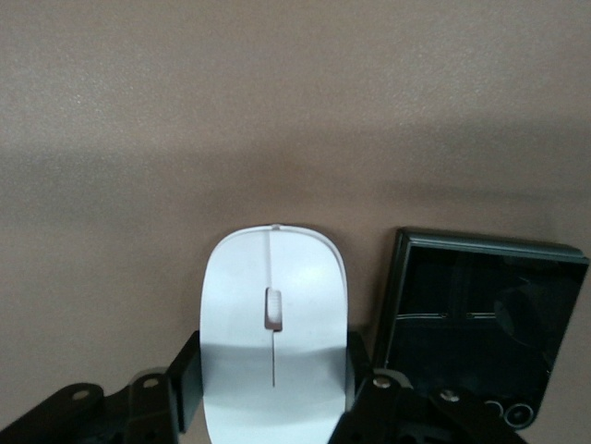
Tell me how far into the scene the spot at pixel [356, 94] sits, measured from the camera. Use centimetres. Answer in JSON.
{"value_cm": 13.3}
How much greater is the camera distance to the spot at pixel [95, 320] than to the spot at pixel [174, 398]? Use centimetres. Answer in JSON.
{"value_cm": 3.2}
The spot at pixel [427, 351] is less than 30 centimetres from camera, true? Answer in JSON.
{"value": true}
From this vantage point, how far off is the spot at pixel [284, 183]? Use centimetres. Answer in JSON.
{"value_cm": 14.1}
